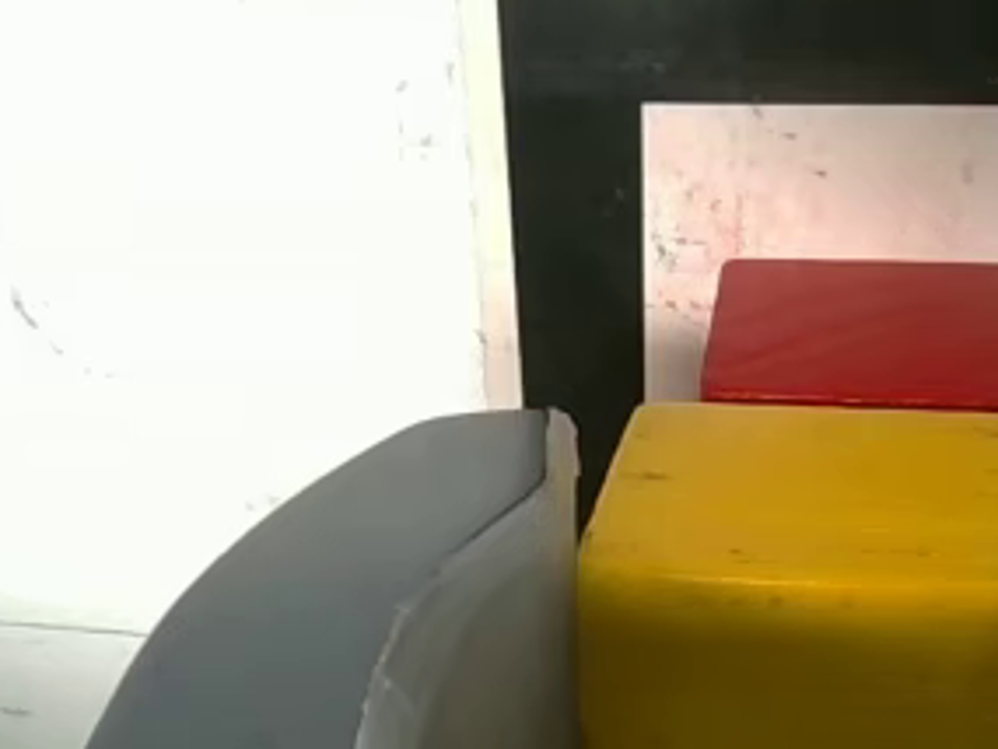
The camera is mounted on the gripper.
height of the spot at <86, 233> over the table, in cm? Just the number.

0

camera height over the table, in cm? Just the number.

18

